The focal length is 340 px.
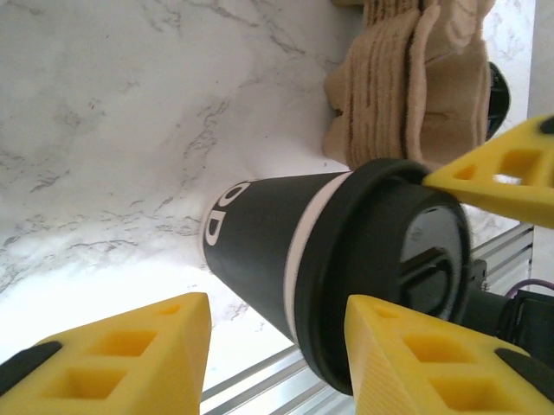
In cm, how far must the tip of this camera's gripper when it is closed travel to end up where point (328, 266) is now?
1.9

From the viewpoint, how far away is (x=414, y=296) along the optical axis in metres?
0.10

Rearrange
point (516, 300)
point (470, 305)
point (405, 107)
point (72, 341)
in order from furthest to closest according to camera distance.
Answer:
point (470, 305)
point (516, 300)
point (405, 107)
point (72, 341)

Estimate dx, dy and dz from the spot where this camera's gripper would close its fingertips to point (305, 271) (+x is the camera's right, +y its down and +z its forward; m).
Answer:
(0.008, -0.011, 0.005)

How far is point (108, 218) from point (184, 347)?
0.11m

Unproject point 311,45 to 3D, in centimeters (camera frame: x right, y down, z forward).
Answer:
(2.5, -11.1, 23.1)

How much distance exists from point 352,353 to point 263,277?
0.05 m

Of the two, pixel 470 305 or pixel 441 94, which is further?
pixel 470 305

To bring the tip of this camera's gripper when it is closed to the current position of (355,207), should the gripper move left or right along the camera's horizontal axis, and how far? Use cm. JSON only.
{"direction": "right", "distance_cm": 2.3}

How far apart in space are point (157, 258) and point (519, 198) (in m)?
0.16

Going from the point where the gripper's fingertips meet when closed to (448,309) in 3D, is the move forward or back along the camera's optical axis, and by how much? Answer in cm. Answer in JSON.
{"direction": "forward", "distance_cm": 3.0}

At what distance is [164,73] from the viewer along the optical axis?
0.17m

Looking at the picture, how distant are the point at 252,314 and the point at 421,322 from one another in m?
0.17

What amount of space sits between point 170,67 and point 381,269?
0.15m

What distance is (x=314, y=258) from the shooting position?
98mm

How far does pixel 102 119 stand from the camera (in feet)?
0.52

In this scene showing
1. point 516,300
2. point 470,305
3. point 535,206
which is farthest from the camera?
point 470,305

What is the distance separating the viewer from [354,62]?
0.19 metres

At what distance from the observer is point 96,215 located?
161 millimetres

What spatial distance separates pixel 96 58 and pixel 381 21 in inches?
6.03

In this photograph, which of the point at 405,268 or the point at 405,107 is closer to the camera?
the point at 405,268

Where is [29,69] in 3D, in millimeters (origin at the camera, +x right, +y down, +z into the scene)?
(-103, -57, 139)

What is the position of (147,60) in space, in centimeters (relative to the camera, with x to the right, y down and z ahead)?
(-6.4, -7.3, 16.7)

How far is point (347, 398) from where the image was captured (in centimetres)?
29.8

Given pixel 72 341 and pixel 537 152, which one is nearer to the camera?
pixel 72 341

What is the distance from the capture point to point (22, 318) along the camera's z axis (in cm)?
14.7

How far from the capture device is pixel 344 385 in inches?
4.07
